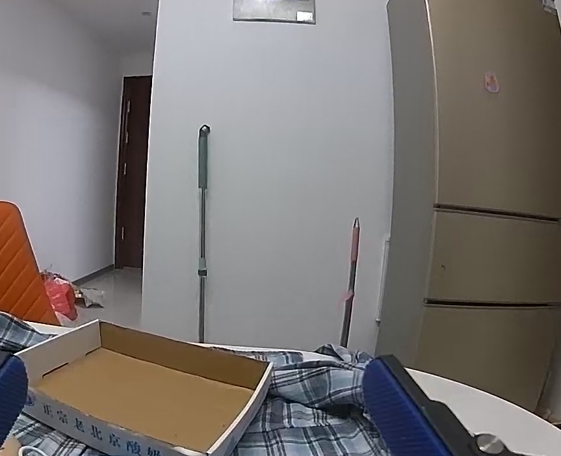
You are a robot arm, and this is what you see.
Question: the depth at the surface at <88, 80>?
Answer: around 3282mm

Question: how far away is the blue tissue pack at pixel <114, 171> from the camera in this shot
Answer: I can't tell, because I don't see any blue tissue pack.

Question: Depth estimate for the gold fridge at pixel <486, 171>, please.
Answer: around 993mm

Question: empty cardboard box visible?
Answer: yes

